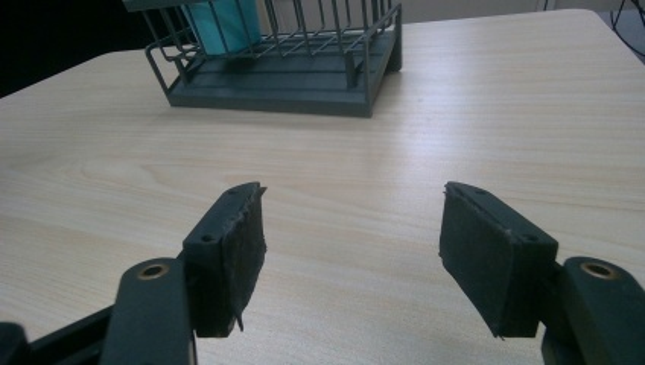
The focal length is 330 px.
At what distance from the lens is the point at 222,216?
0.079m

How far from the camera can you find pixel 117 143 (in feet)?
1.008

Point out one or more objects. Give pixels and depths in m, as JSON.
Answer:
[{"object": "basket", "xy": [282, 92], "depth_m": 0.292}]

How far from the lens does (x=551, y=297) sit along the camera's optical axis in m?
0.065

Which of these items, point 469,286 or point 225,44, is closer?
point 469,286

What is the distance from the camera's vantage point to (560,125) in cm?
20.8

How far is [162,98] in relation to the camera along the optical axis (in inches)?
15.09

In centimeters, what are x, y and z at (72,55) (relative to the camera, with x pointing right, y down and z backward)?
(-66.1, -33.5, -86.8)

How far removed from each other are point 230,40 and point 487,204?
11.65 inches

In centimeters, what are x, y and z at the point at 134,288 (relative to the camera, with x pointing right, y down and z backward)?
(-3.4, 1.9, -5.9)

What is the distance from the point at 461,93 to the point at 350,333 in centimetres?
21.3

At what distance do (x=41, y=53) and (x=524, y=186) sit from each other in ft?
3.525

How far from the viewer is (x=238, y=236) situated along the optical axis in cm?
7.7

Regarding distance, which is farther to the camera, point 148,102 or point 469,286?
point 148,102

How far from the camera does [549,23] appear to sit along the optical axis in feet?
1.137

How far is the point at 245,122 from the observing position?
0.293 meters

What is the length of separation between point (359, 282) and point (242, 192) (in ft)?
0.256

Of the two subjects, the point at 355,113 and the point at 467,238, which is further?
the point at 355,113
